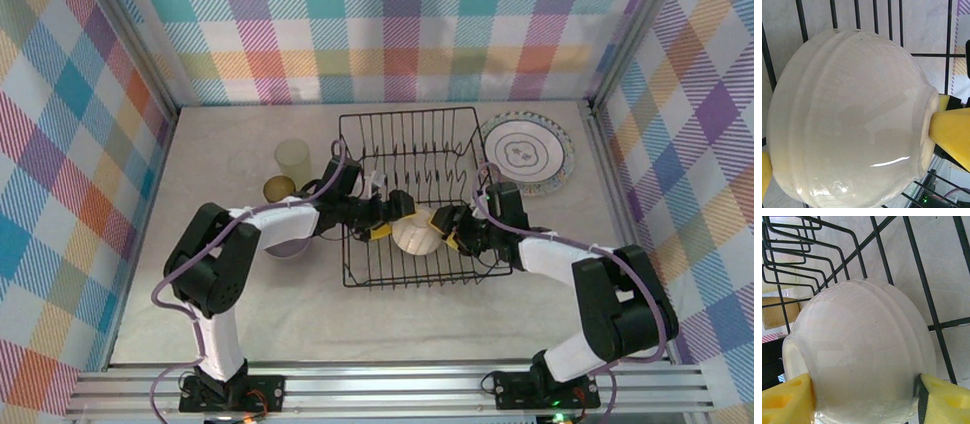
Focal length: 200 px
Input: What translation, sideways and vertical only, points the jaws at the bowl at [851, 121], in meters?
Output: left by 0.008 m / up by 0.022 m
